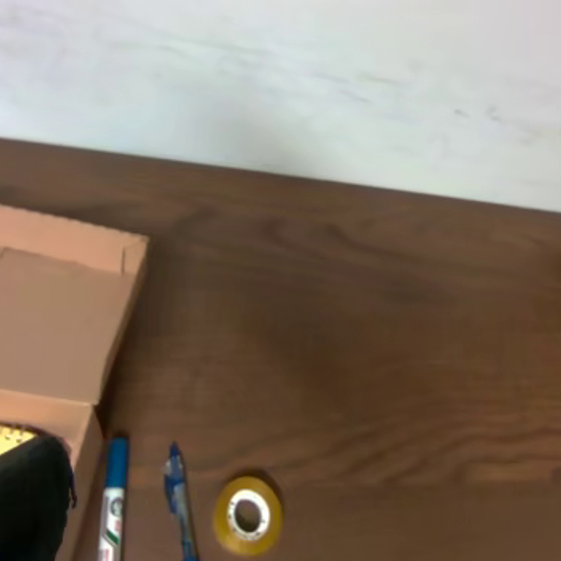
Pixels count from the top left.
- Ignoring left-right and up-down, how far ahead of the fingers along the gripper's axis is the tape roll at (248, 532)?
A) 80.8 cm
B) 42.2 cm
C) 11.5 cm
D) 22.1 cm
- D
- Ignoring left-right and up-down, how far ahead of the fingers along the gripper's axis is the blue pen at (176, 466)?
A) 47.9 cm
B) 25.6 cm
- B
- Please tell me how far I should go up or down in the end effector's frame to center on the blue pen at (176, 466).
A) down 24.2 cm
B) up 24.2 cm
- A
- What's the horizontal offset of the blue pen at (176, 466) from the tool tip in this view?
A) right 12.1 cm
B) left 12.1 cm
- B
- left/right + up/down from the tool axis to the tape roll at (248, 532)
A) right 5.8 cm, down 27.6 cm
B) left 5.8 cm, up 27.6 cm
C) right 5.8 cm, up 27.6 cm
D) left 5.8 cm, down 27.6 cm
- D
